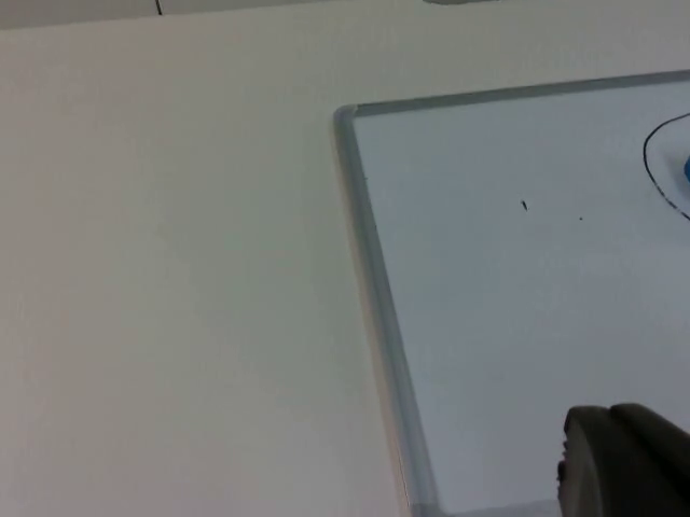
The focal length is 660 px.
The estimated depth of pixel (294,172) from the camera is 55.9cm.
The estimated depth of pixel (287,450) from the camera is 40.2cm.
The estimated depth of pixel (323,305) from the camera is 47.2cm.
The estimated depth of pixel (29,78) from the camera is 63.8cm.
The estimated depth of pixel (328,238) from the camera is 51.2cm.
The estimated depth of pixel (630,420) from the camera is 11.0cm.
